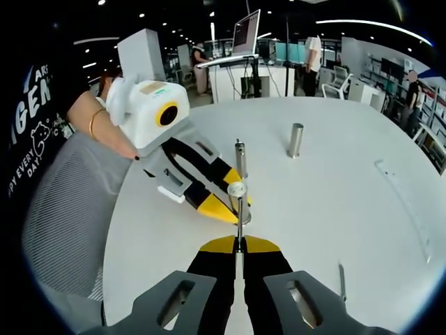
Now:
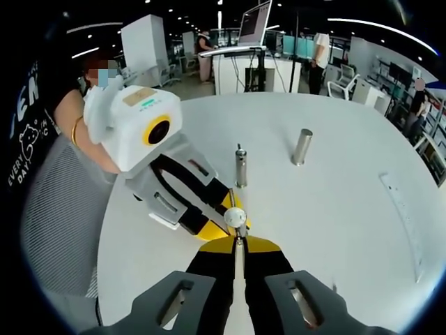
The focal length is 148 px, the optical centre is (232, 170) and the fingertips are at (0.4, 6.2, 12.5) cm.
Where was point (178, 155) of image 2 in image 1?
[185, 138]
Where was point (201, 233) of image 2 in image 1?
[204, 205]
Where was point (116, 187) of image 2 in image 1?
[126, 180]
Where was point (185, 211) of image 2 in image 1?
[189, 184]
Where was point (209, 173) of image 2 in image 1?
[213, 153]
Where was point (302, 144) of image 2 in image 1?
[295, 137]
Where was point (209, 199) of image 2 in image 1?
[213, 178]
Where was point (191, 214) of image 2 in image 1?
[195, 188]
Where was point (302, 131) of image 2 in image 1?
[294, 125]
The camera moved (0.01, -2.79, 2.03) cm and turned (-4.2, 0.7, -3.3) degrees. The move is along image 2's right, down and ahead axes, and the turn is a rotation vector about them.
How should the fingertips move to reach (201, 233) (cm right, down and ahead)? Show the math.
Match in image 1: (204, 205)
Lens distortion: too large to triangulate
Depth ≈ 13.4 cm
Right of the camera ≈ -3.0 cm
Down from the camera ≈ 6.2 cm
From the fingertips = (right, down, depth) − fingertips = (-3.0, 6.2, 13.4) − (0.4, 6.2, 12.5) = (-3.4, 0.0, 0.9) cm
If I closed now, would that point be between the fingertips? maybe
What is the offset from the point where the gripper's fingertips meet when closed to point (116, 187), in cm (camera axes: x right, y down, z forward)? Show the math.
Match in image 1: (126, 180)
Lens distortion: too large to triangulate
Depth ≈ 22.4 cm
Right of the camera ≈ -22.9 cm
Down from the camera ≈ 3.3 cm
From the fingertips = (right, down, depth) − fingertips = (-22.9, 3.3, 22.4) − (0.4, 6.2, 12.5) = (-23.3, -2.9, 9.9) cm
If I closed now, would that point be between the fingertips? no
